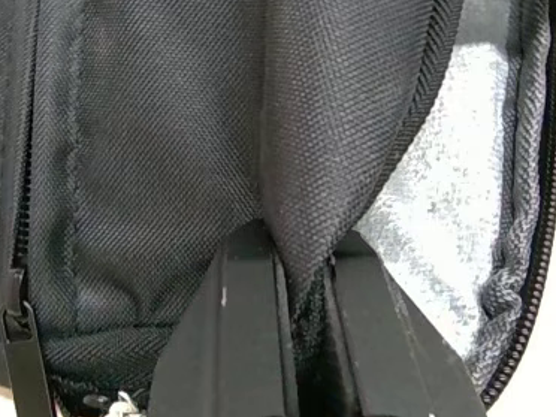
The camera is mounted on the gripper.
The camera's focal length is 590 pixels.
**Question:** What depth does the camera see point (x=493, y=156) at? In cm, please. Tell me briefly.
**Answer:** The estimated depth of point (x=493, y=156) from the camera is 10.7cm.

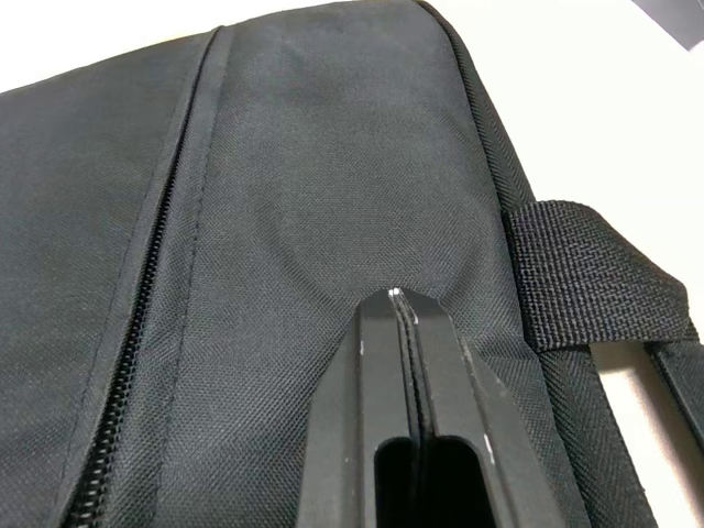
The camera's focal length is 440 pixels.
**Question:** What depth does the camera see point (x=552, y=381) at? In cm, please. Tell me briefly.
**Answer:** The estimated depth of point (x=552, y=381) from the camera is 8.9cm.

